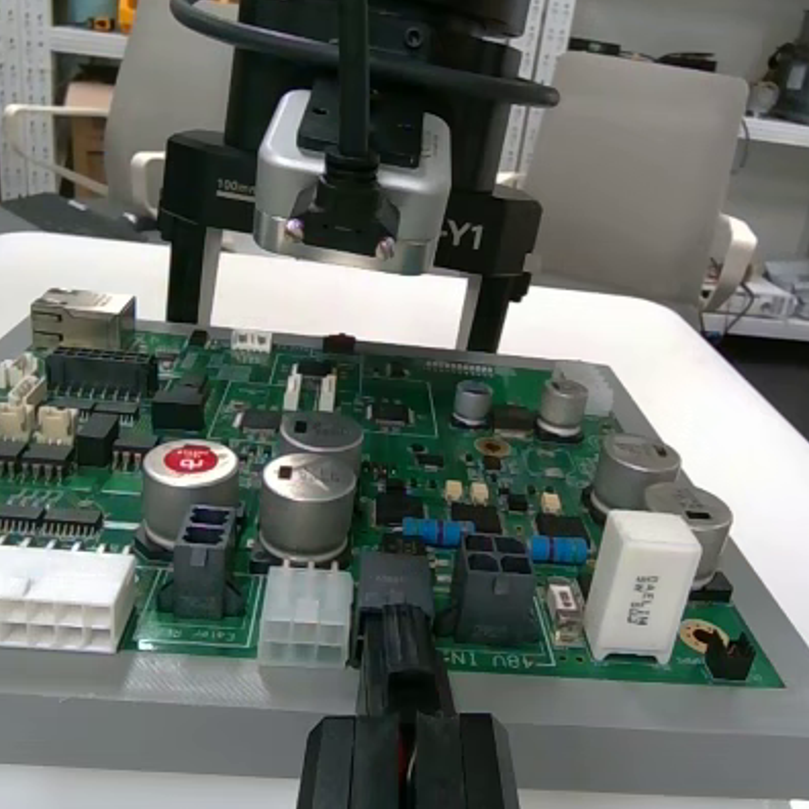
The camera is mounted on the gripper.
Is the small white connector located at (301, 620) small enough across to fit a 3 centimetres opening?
Yes
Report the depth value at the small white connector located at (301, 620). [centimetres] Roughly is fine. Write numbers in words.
Thirteen centimetres
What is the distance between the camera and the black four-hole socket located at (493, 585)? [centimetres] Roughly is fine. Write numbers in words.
Fourteen centimetres
